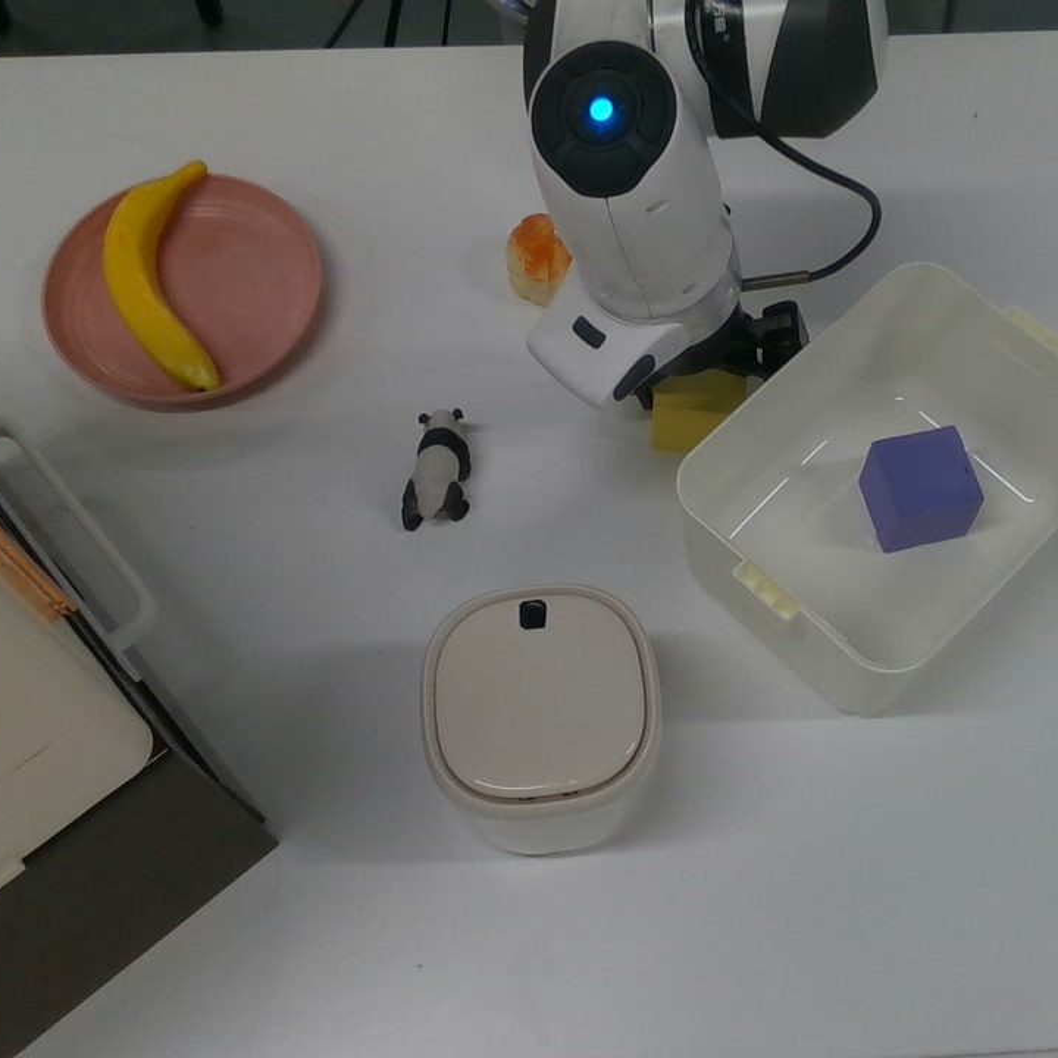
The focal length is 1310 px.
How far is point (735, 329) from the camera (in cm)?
80.0
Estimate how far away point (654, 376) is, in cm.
86.5
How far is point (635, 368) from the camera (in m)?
0.731
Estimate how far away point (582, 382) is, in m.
0.734
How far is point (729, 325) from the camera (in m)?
0.785
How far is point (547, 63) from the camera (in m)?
0.662
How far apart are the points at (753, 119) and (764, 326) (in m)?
0.175
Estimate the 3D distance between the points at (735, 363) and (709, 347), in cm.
6.9
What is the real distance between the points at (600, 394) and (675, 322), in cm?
5.8
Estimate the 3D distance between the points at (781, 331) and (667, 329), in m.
0.127
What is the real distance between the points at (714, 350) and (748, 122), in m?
0.154
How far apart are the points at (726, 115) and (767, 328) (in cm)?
18.0
